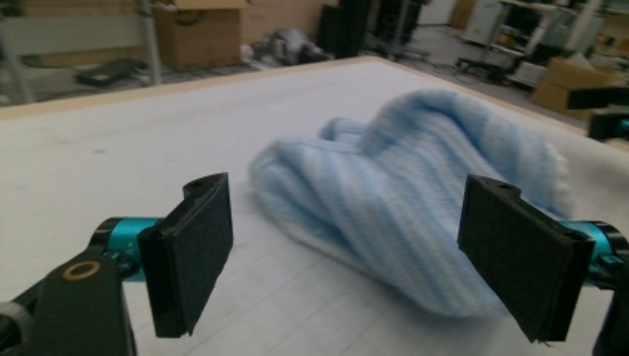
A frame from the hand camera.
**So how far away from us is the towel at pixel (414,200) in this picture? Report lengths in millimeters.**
177 millimeters

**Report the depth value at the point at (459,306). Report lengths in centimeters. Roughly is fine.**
16 centimeters

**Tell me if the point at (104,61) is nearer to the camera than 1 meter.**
nope

